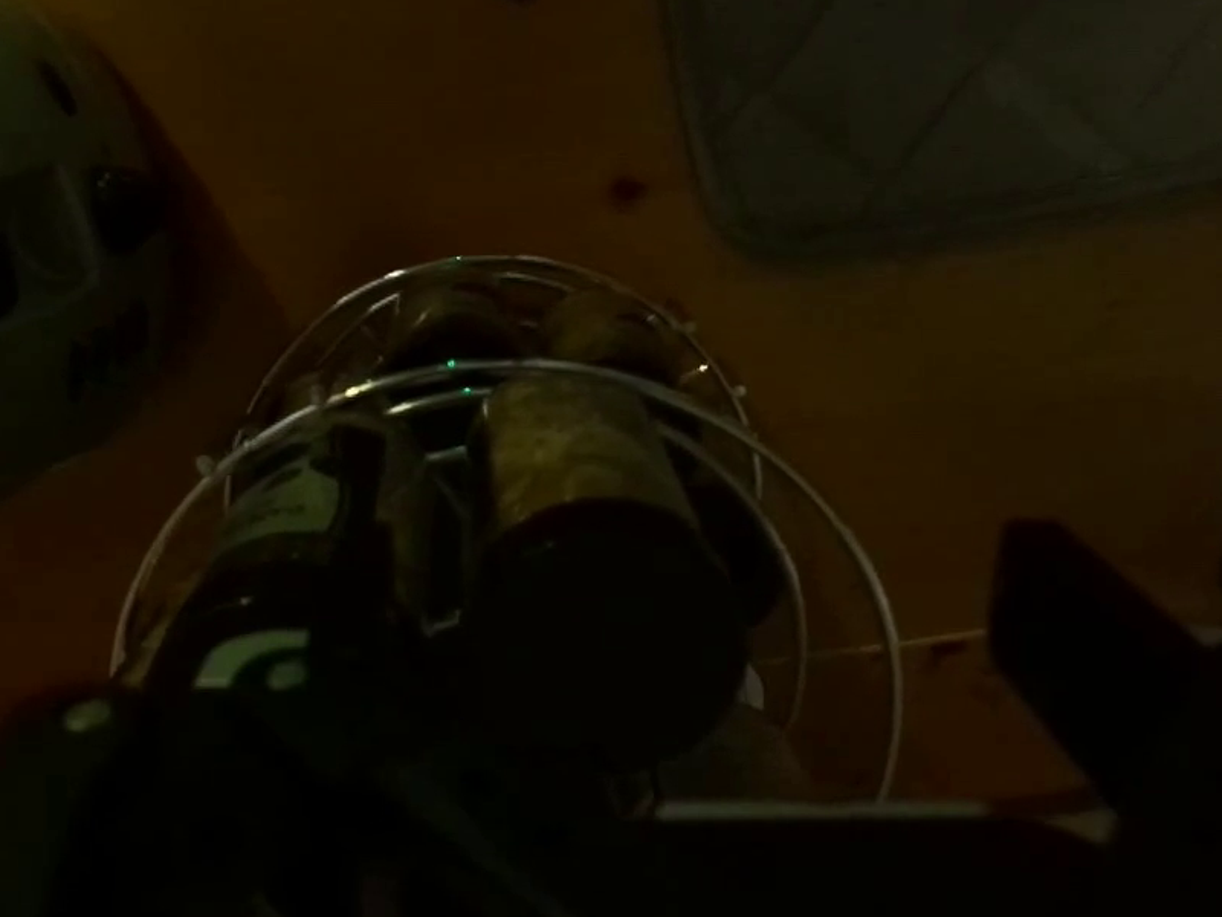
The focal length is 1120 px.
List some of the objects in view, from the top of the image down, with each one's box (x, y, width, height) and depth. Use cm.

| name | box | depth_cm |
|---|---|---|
| dark glass bottle | [380, 280, 152, 174] | 30.7 |
| dark glass bottle | [542, 289, 136, 99] | 33.4 |
| dark glass bottle | [461, 376, 286, 394] | 17.6 |
| dark glass bottle | [145, 419, 252, 278] | 19.1 |

